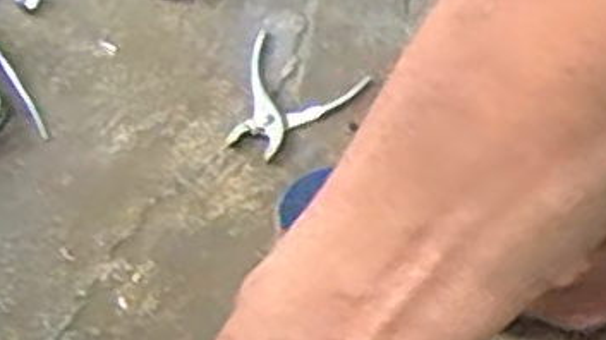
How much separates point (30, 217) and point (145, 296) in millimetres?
120

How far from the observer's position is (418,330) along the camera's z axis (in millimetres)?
294

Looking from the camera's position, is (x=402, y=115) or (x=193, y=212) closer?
(x=402, y=115)

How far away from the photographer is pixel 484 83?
266 millimetres

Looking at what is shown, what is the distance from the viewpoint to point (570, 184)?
272 mm

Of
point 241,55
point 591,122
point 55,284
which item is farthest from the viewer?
point 241,55

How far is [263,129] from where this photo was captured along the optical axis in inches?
36.35

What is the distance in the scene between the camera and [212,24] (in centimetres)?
100.2

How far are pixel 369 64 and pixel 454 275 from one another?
2.281 ft

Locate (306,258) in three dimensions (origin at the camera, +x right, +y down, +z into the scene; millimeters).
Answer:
(1, 25, 300)

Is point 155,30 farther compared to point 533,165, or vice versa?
point 155,30

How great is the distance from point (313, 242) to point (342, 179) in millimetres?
20

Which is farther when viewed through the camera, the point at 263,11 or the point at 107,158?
the point at 263,11

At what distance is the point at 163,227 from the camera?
875 millimetres

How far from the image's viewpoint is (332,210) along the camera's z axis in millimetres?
298

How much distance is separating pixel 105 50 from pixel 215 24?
0.357 feet

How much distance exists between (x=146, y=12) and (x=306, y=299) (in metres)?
0.75

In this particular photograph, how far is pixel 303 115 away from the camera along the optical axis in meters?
0.94

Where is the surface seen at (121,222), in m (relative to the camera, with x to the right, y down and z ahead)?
(-0.151, 0.043, 0.873)

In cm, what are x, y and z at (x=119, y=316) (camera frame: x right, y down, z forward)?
(-14.5, 11.6, 83.3)

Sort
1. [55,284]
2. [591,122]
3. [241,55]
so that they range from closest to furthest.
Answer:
[591,122]
[55,284]
[241,55]

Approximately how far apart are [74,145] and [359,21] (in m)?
0.29

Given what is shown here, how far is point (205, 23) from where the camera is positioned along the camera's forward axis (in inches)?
39.50
